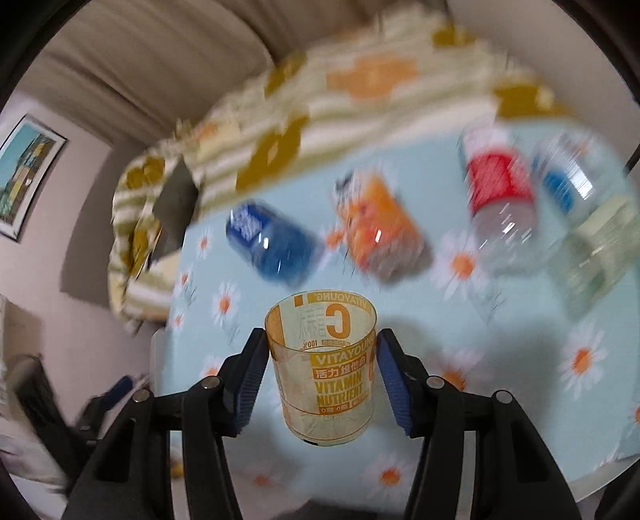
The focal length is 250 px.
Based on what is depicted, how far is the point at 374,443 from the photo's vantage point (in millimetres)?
179

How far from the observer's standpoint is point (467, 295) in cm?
18.3

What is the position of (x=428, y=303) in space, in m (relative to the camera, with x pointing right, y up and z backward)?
(0.093, -0.027, -0.198)

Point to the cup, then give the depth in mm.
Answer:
(322,367), 99 mm

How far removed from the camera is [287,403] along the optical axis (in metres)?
0.115

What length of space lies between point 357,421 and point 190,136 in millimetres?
1553

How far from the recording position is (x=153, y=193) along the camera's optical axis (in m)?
0.949

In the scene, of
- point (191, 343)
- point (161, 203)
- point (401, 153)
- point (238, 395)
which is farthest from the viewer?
point (161, 203)

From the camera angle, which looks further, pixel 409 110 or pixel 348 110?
pixel 348 110

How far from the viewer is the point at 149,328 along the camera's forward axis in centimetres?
121.4

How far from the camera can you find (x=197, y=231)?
407mm

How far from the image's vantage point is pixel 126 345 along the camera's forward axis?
108.5 centimetres

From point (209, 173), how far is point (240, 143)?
169mm

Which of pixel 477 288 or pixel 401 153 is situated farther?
pixel 401 153

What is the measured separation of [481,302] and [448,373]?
66 mm

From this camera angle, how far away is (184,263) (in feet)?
1.313

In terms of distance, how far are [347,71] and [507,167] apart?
773 millimetres

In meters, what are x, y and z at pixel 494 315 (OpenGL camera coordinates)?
(0.145, -0.035, -0.167)
